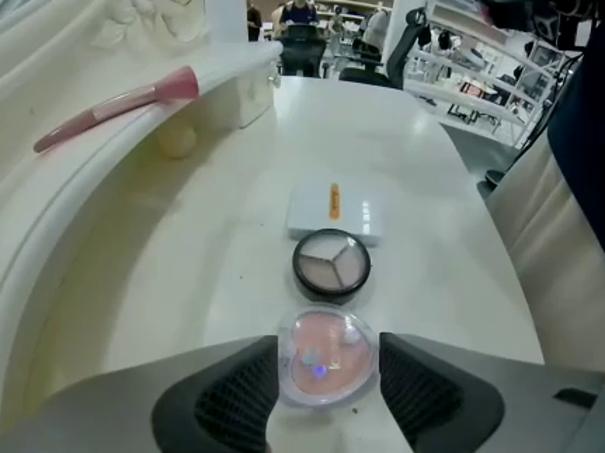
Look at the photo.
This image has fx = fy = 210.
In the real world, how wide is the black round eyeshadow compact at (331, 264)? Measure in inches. 1.9 inches.
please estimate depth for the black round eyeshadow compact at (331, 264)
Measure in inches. 5.1 inches.
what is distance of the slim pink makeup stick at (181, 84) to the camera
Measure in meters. 0.097 meters.
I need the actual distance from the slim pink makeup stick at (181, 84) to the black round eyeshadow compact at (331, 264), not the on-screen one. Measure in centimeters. 14.4 centimeters.
